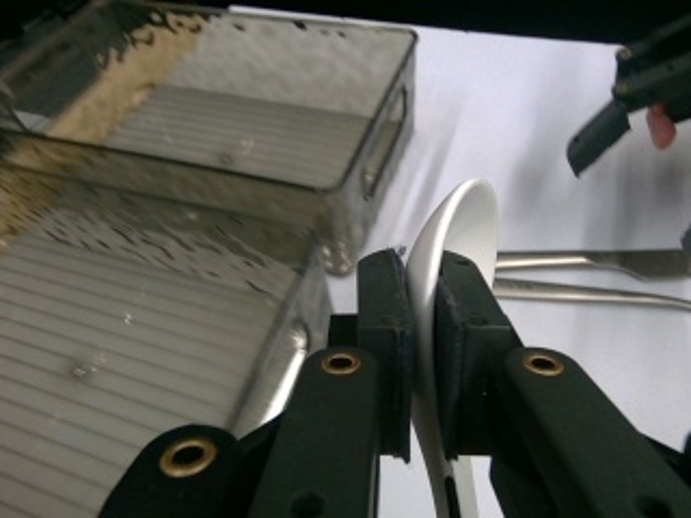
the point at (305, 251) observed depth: 23.0 centimeters
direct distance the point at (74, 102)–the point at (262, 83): 14.3 centimeters
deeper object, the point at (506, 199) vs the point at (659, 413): the point at (506, 199)
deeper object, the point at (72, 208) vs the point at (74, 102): the point at (74, 102)
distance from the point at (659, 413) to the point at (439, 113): 25.3 centimeters
